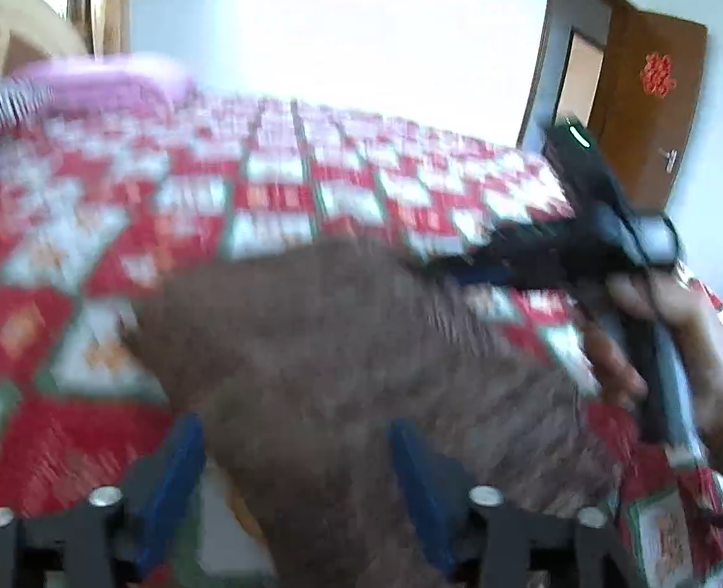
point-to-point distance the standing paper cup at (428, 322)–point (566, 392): not in this picture
estimated depth of point (534, 318): 14 inches
farther of point (606, 257) and point (110, 275): point (110, 275)
the brown ribbed knit garment at (336, 346) depth from viewpoint: 8 inches
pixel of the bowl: no bowl visible
